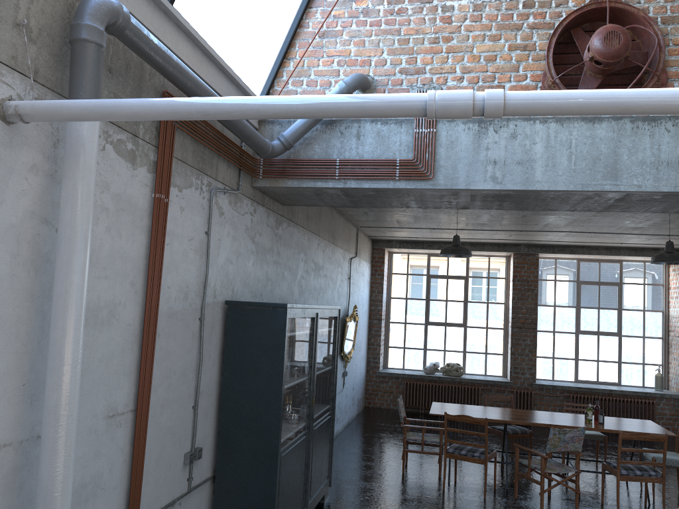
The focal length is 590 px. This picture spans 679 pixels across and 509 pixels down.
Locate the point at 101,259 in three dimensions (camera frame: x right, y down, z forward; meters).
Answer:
(-1.38, 0.03, 3.41)

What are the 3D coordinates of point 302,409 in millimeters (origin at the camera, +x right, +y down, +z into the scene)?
(-364, 1531, 5814)

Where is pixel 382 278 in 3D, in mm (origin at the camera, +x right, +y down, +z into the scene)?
(1006, 569, 13835)

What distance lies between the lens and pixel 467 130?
541cm

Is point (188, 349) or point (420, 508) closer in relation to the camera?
point (188, 349)

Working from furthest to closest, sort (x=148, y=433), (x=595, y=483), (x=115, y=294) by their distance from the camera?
1. (x=595, y=483)
2. (x=148, y=433)
3. (x=115, y=294)

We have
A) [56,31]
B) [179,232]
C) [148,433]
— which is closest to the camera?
[56,31]

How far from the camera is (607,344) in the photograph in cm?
1346

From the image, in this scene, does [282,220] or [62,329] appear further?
[282,220]

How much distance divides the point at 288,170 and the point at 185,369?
218cm

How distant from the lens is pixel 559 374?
44.6 feet

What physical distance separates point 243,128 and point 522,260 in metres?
9.88

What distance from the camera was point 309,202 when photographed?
6525mm

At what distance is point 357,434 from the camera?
34.9 feet

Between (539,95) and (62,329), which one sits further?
(62,329)

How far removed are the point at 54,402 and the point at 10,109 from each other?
1.34 m

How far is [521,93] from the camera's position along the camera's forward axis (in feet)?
7.19

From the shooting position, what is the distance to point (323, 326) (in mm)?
6577

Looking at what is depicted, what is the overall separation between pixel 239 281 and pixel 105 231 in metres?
2.20

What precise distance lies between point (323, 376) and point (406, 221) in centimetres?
469

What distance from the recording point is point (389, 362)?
14.4 m

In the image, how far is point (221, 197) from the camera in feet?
16.7

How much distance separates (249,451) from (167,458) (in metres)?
0.88
